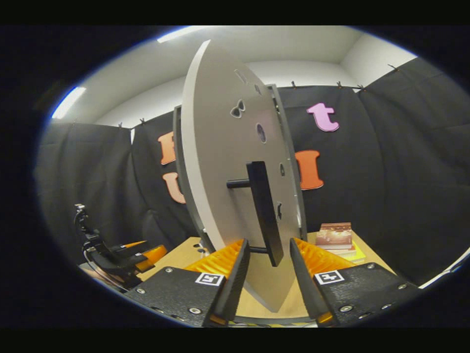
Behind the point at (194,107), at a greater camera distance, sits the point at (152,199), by 80.8 cm.
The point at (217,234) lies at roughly 12.6 cm from the camera.
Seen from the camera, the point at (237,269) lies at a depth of 8.5 cm.
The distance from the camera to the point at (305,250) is 10.2 cm.
